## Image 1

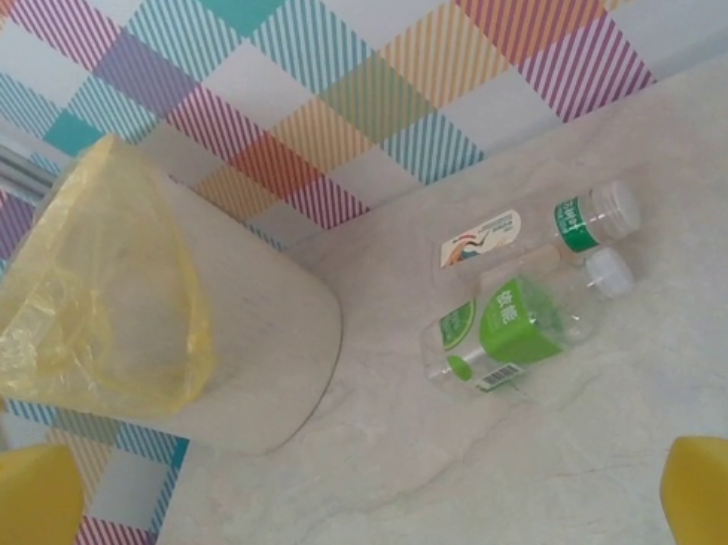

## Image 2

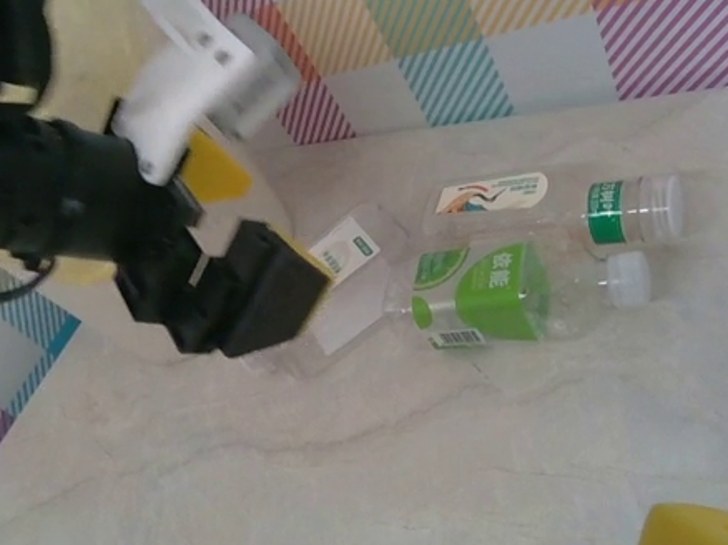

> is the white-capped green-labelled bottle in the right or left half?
right
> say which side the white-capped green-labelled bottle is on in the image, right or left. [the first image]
right
